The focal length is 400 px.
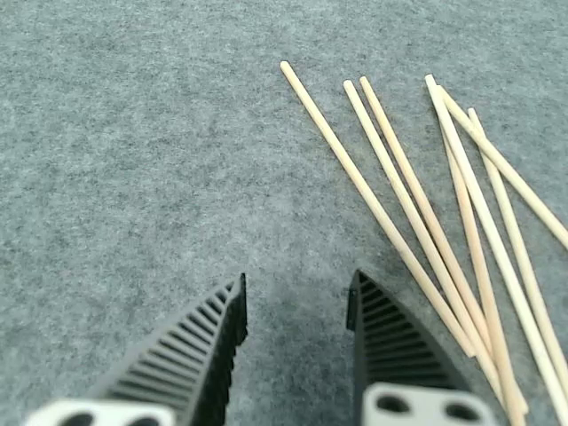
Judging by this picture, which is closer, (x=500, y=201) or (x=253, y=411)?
(x=253, y=411)

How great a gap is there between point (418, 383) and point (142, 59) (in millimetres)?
246

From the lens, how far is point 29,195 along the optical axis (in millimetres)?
201

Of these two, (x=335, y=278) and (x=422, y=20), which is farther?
(x=422, y=20)

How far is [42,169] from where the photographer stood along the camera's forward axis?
0.208m

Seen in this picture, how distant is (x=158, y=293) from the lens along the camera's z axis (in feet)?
0.596

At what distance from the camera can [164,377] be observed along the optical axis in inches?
3.33

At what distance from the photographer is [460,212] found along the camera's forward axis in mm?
216

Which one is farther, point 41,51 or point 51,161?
point 41,51

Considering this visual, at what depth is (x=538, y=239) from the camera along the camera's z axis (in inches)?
8.31

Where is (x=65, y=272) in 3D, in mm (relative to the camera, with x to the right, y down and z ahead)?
(-99, 27, 184)

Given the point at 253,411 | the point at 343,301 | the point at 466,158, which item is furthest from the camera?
the point at 466,158

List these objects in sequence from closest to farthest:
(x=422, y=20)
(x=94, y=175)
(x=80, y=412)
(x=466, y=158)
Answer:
(x=80, y=412)
(x=94, y=175)
(x=466, y=158)
(x=422, y=20)

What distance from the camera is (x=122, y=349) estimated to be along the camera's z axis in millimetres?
170

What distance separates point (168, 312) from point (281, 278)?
0.175 feet

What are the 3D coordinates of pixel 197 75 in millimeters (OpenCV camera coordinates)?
(-53, -85, 249)

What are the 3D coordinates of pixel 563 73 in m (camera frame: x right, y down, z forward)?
(0.193, -0.096, 0.276)

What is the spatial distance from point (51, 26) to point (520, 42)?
1.062 ft

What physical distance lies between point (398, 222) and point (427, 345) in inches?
4.98

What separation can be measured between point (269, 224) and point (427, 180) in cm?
9.3

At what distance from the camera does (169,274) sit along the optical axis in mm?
186

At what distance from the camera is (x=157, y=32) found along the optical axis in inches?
10.46

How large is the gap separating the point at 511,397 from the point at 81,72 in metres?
0.283
